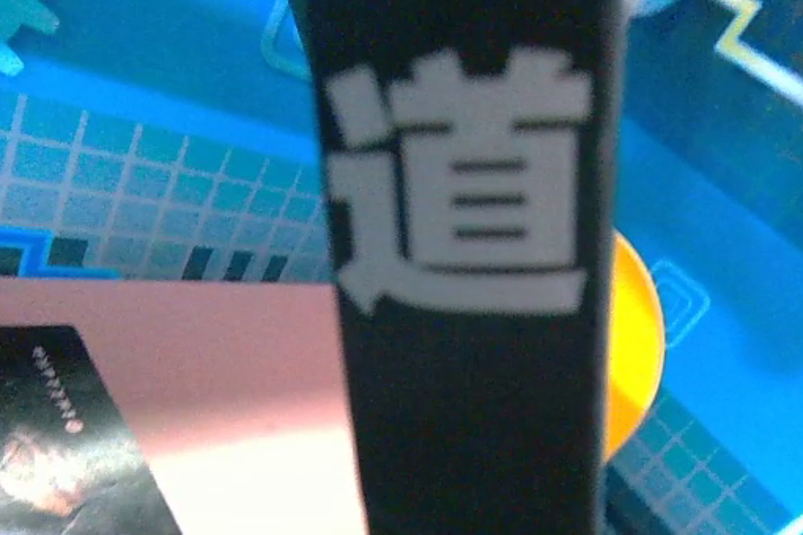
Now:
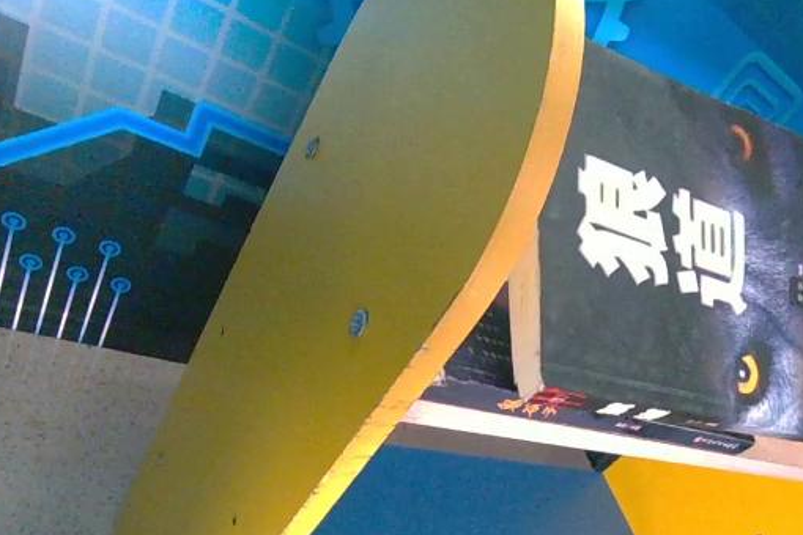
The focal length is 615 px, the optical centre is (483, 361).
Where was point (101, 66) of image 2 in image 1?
out of view
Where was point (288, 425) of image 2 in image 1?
out of view
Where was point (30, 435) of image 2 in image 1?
out of view
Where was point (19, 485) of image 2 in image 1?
out of view
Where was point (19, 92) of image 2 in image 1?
out of view
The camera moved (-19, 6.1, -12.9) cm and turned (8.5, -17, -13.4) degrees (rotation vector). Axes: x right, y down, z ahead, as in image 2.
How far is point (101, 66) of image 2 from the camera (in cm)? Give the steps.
In image 1: out of view, so can't triangulate
Depth ≈ 46.3 cm
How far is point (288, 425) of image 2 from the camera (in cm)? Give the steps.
In image 1: out of view, so can't triangulate
Depth ≈ 26.0 cm
